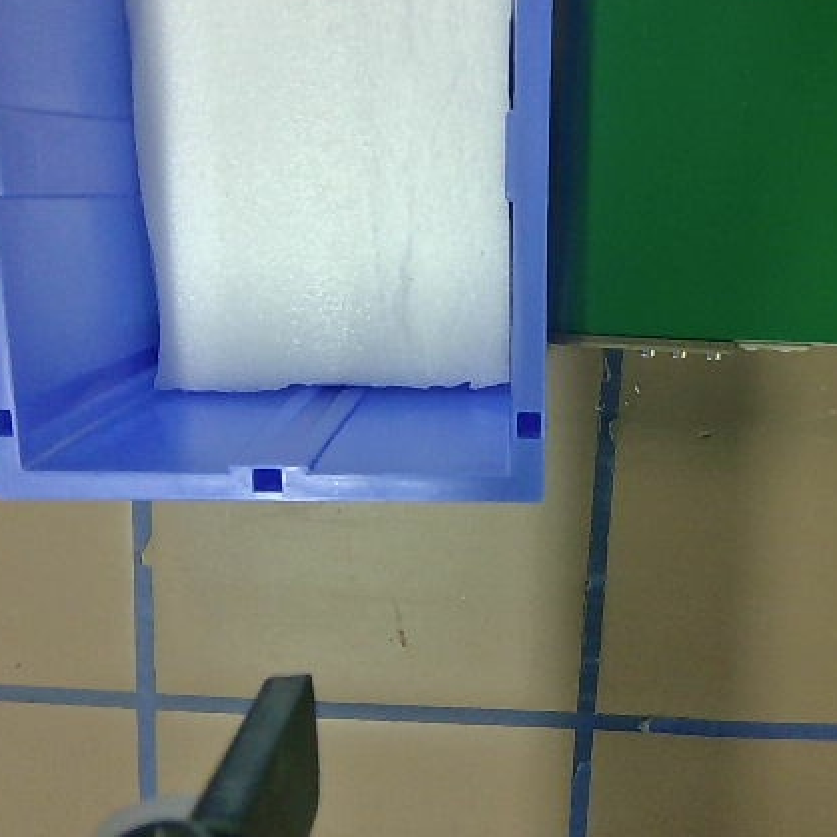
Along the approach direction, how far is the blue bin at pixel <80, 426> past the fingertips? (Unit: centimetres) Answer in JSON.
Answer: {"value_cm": 21.6}
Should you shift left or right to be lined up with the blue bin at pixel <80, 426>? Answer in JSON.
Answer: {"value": "left"}
